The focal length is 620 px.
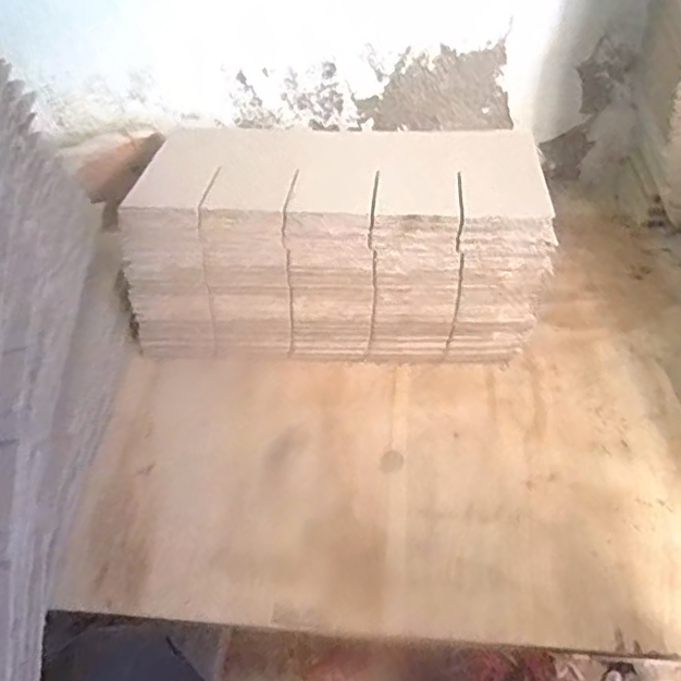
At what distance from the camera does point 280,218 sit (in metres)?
0.672

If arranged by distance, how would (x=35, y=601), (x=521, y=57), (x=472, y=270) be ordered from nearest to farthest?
(x=35, y=601)
(x=472, y=270)
(x=521, y=57)

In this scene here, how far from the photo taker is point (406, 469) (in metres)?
0.672

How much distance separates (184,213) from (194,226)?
0.017 meters

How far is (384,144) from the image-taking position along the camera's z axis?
766 millimetres

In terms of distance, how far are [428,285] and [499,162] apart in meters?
0.179

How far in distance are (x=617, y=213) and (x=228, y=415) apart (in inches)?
27.64

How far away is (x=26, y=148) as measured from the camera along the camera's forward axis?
68.5cm

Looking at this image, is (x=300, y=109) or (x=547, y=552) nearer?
(x=547, y=552)

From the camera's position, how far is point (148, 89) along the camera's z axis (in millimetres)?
1013

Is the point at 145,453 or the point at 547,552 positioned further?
the point at 145,453

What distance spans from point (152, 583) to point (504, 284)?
470 mm

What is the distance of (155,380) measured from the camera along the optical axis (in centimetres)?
77.7

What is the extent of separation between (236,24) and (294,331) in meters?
0.507

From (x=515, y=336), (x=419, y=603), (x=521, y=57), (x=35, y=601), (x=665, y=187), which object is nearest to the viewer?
(x=35, y=601)

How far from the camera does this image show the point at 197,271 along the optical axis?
70.0 cm

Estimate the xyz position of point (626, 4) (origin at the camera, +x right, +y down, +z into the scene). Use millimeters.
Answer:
(407, -478, 882)

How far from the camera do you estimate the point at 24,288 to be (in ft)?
1.899

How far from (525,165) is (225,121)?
542mm

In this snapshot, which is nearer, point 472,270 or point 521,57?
point 472,270

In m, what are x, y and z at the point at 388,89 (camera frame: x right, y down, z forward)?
(0.077, -0.397, 0.980)

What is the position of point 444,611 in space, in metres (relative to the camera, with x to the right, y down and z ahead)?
(0.094, 0.245, 0.558)

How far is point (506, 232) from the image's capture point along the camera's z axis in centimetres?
64.7
